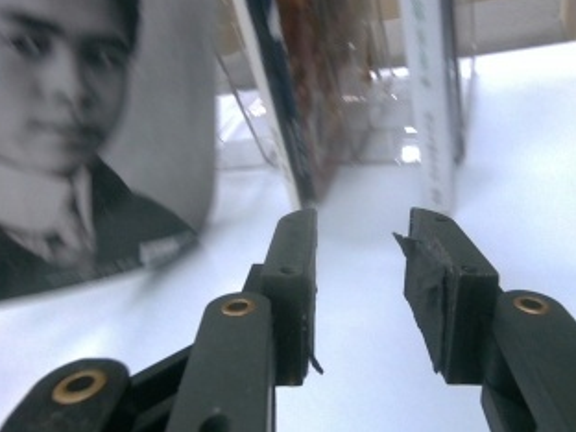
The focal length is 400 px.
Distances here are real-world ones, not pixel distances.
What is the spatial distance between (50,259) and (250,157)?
0.594 ft

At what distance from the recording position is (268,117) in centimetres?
23.4

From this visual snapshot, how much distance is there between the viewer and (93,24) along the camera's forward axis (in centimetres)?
19.0

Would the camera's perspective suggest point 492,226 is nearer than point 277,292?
No

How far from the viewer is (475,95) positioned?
0.324 metres

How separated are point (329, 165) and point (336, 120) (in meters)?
0.033

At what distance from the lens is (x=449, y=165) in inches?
8.47

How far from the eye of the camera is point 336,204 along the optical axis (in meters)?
0.286

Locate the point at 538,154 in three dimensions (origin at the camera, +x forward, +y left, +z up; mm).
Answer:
(251, -166, 41)

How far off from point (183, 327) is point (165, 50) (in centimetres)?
16.1

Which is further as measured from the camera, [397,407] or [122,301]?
[122,301]

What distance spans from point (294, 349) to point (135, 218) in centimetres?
21.1

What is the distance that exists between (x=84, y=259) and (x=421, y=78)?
0.220 meters

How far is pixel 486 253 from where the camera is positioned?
212mm

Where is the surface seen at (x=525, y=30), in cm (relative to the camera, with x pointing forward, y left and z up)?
(176.9, -111.0, 87.1)

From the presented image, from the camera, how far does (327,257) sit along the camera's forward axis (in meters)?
0.253

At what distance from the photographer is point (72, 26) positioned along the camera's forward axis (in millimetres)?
185

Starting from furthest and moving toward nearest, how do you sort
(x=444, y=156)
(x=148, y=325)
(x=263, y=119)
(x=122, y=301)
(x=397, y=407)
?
(x=263, y=119)
(x=122, y=301)
(x=148, y=325)
(x=444, y=156)
(x=397, y=407)

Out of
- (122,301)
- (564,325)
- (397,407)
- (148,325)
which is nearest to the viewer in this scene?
(564,325)

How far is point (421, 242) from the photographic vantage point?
91 millimetres

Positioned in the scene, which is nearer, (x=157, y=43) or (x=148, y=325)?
(x=157, y=43)

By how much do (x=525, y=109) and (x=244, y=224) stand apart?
0.230m

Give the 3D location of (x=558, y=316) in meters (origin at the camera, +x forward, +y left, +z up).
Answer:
(0.062, -0.045, -0.017)
